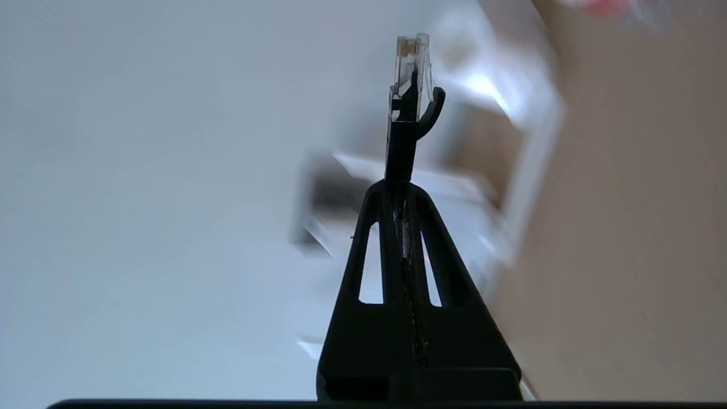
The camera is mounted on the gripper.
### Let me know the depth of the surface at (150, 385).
16.4 inches.

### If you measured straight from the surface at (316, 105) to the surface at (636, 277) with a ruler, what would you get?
12.7 inches.

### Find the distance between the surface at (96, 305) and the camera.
14.2 inches.

